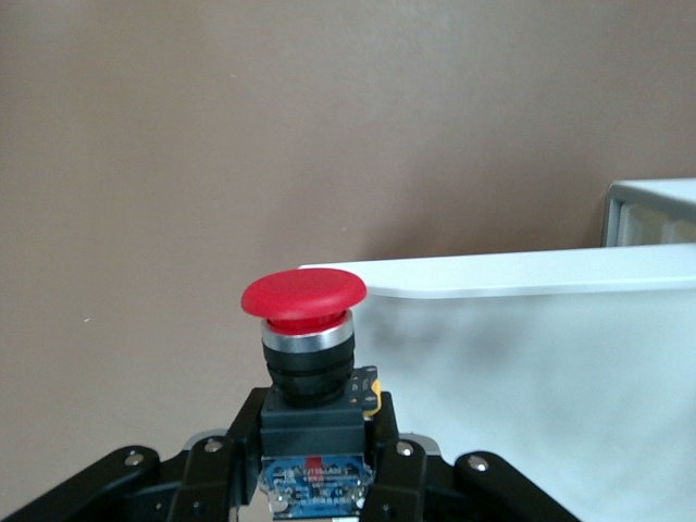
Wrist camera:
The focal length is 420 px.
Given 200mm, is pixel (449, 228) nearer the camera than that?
Nope
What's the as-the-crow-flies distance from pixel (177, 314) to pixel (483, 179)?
340mm
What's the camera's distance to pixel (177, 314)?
454mm
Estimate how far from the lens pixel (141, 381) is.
490mm
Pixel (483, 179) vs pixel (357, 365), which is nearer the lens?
Pixel (357, 365)
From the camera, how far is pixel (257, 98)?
371mm
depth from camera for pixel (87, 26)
376mm
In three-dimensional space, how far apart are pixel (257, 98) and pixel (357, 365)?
256mm
